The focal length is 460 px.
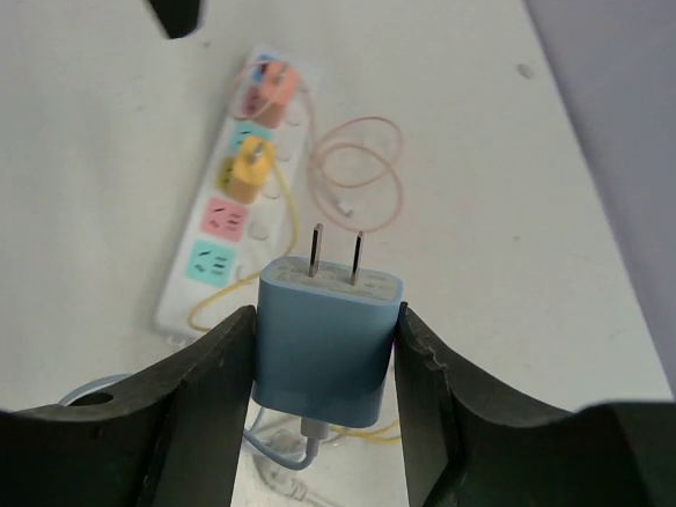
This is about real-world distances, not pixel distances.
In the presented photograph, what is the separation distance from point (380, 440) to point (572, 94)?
54.9 centimetres

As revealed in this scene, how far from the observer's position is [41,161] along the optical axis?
0.387m

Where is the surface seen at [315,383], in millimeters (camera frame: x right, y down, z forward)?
(-7, 38, 131)

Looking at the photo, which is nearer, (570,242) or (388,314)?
(388,314)

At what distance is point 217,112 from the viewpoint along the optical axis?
45.7cm

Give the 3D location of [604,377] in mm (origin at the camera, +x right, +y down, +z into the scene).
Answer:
(316, 147, 522)

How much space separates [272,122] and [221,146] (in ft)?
0.173

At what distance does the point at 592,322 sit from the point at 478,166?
236 mm

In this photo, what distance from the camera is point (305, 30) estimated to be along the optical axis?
528 millimetres

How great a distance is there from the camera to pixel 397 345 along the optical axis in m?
0.126

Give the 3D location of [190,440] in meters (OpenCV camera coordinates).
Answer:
(-0.027, 0.034, 0.081)

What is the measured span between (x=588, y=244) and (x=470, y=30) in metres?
0.332

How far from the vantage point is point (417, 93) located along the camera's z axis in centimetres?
55.7

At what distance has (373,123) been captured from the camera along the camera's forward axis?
520 mm

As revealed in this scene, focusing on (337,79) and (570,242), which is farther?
(570,242)

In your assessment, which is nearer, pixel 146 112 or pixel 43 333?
pixel 43 333

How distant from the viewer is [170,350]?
375 millimetres

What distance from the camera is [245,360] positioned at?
0.126 m

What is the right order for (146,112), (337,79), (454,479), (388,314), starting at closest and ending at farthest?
(454,479) < (388,314) < (146,112) < (337,79)

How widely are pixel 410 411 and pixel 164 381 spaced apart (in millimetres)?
54

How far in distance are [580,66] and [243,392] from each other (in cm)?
68.9

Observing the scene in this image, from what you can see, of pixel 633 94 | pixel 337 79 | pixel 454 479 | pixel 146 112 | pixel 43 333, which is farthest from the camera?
pixel 633 94

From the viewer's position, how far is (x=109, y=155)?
1.340ft
